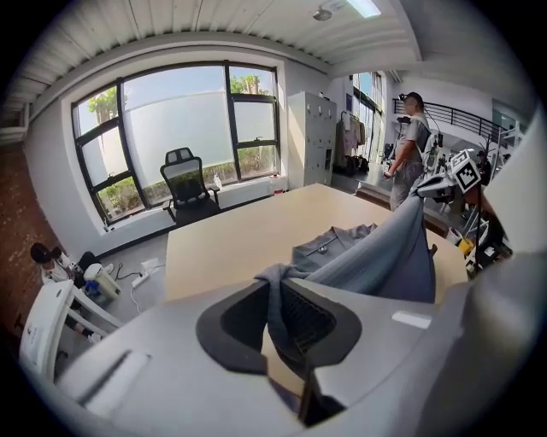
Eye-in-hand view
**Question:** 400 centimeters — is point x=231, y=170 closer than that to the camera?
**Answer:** yes

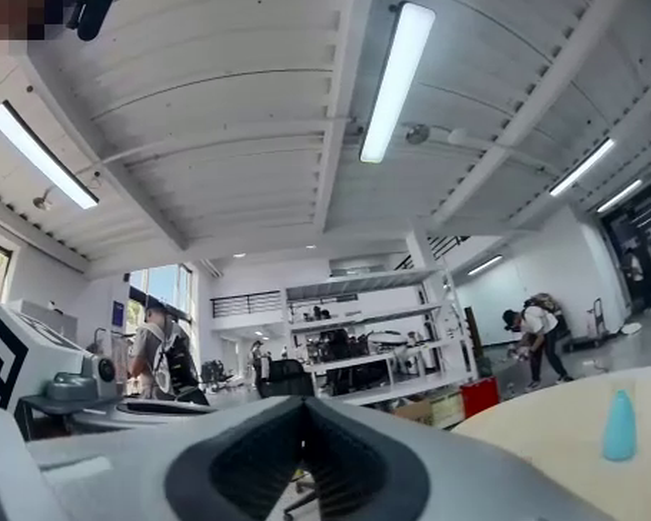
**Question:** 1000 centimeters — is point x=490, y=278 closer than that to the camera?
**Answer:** yes

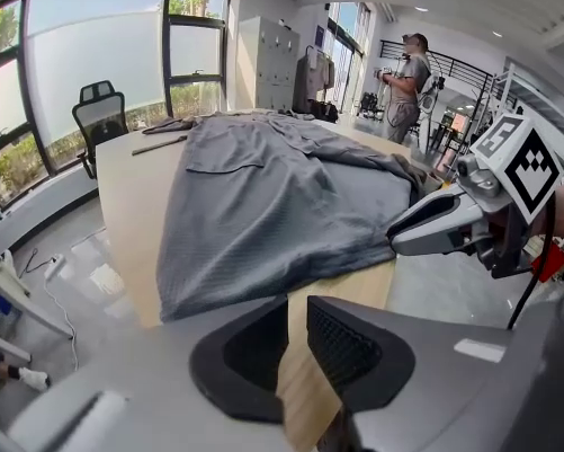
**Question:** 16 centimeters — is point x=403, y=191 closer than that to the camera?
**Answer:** no

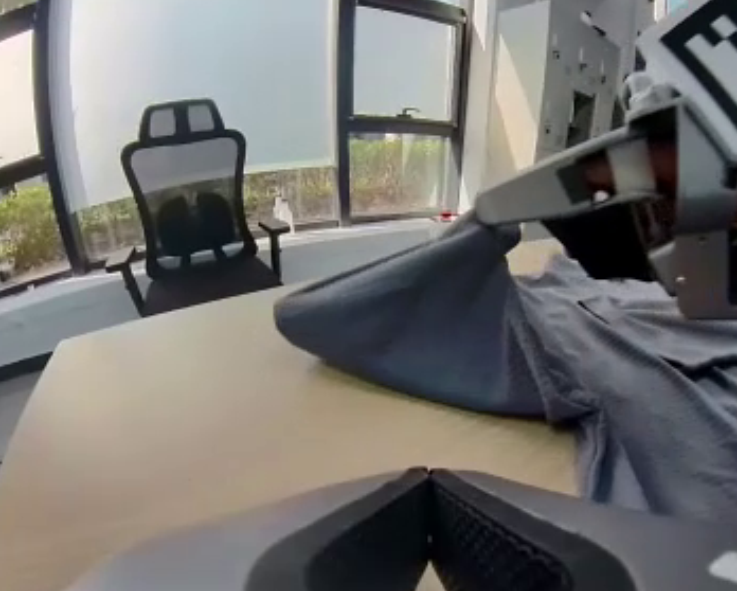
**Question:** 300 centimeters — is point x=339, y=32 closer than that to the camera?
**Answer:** yes

